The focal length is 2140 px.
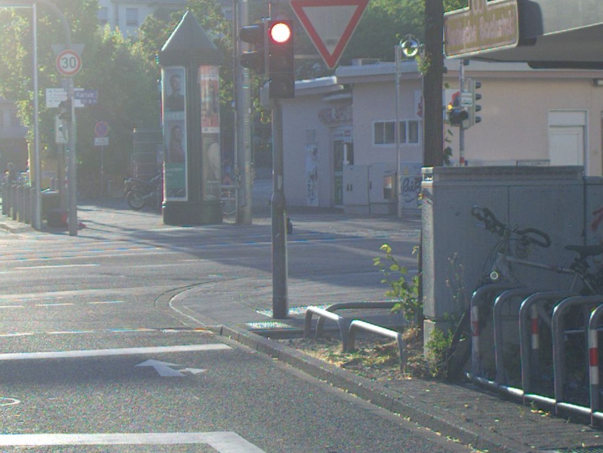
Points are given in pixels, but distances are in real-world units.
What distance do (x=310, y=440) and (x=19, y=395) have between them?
3127 millimetres

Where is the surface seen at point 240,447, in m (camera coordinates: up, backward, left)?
(-1.25, -12.25, 0.35)

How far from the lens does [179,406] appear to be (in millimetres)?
14421

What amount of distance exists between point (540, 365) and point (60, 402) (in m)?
3.44

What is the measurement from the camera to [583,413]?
41.5ft

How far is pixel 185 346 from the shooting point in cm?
1933

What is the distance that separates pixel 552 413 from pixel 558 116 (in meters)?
45.4

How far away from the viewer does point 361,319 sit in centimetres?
2134

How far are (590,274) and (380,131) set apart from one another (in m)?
43.9

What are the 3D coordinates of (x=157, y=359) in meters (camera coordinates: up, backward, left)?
(-1.11, -17.96, 1.21)

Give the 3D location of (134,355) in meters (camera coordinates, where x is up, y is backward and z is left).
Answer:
(-1.10, -18.33, 1.44)

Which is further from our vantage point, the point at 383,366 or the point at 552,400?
the point at 383,366

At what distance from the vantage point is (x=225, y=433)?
1292 centimetres

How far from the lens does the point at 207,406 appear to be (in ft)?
47.4

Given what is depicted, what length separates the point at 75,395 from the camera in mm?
15057

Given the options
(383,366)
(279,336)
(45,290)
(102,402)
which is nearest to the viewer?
(102,402)

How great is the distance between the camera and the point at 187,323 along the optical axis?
73.9ft

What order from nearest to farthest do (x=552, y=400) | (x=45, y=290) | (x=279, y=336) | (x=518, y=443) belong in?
1. (x=518, y=443)
2. (x=552, y=400)
3. (x=279, y=336)
4. (x=45, y=290)

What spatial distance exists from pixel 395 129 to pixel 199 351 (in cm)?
4021

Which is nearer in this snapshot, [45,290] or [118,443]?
[118,443]

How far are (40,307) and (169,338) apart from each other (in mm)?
4747

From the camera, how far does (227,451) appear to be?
12.0 m

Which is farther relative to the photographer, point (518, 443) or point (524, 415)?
point (524, 415)
